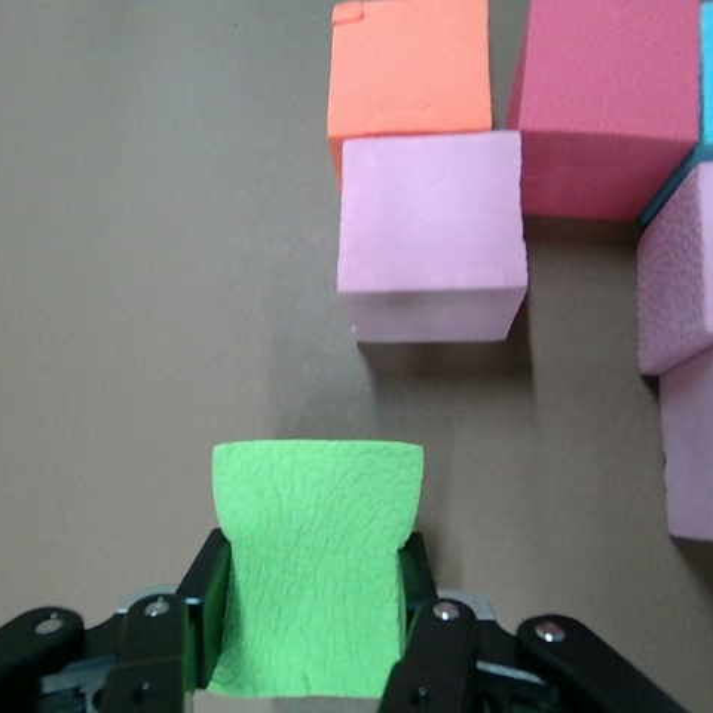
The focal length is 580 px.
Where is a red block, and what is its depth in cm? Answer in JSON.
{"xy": [606, 85], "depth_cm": 20.2}
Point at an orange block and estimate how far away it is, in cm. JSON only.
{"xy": [409, 58], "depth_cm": 21.3}
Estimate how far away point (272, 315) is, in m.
0.257
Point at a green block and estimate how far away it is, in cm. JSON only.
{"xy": [315, 513], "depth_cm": 15.2}
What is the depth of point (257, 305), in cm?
25.9
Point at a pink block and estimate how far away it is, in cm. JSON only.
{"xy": [431, 260], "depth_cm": 19.2}
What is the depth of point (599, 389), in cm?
23.3
